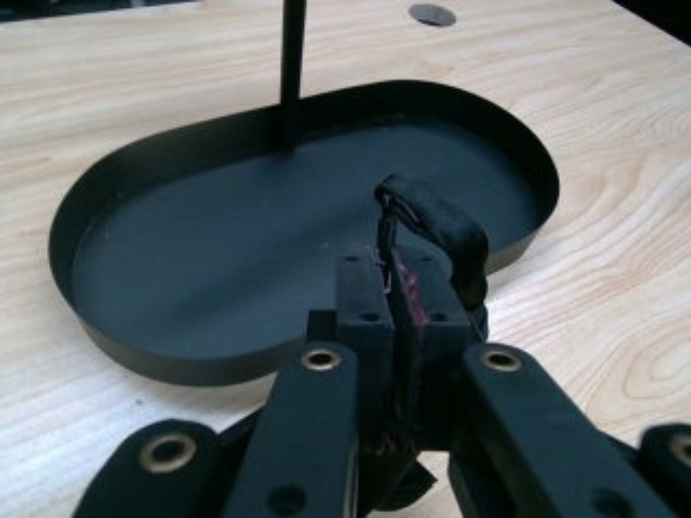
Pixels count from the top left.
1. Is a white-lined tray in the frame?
No
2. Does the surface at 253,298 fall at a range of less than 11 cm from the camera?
No
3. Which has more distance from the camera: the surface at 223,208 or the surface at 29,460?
surface at 223,208
